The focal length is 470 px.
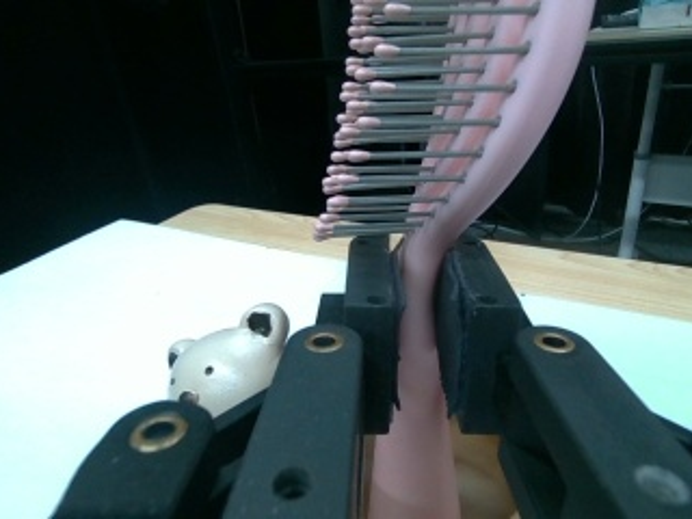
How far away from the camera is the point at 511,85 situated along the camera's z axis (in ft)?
0.254

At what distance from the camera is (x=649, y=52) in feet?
2.545

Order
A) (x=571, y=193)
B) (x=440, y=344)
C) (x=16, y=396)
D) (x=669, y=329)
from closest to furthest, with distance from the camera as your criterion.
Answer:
1. (x=440, y=344)
2. (x=669, y=329)
3. (x=16, y=396)
4. (x=571, y=193)

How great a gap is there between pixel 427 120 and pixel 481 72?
0.49 inches

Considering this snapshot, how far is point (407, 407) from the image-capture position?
97mm

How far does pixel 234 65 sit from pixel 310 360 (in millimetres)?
1345

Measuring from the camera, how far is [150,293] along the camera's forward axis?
1.100ft

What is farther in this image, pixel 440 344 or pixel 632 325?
pixel 632 325

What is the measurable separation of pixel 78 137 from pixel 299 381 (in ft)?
3.990

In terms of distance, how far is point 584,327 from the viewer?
9.26 inches

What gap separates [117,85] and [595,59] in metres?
1.042

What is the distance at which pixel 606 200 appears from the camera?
4.792 ft

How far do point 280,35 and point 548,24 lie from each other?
1.366m

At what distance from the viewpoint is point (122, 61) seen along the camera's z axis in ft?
3.734

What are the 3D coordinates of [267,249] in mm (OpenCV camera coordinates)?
(-61, -8, 372)

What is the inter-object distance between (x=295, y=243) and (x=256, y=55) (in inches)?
41.38

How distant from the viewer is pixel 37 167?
102.9cm

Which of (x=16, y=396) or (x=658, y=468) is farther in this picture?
(x=16, y=396)

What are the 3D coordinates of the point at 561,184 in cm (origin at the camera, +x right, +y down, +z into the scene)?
(71.9, -25.0, 152.3)

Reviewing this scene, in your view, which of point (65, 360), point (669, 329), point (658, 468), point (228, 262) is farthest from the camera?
point (228, 262)

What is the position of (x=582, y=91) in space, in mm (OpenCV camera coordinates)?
(707, -501, 1354)

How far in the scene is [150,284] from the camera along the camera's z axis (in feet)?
1.136

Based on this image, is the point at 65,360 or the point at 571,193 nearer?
the point at 65,360
